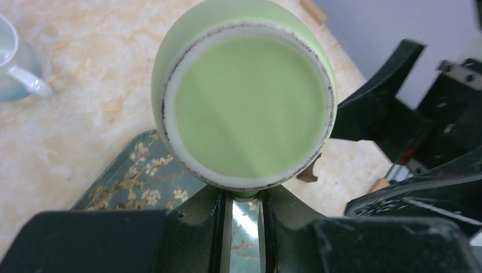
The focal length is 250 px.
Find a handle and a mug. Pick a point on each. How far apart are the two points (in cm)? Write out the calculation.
Handle: at (39, 88), depth ≈ 29.1 cm
Mug: at (243, 90), depth ≈ 7.4 cm
Offset in the image plane ≈ 25.0 cm
Depth offset = 29.1 - 7.4 = 21.7 cm
Distance = sqrt(offset in the image plane^2 + depth offset^2) = sqrt(25.0^2 + 21.7^2) = 33.1 cm
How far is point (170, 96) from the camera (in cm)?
7.3
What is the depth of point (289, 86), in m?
0.07
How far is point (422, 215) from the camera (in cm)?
15.4
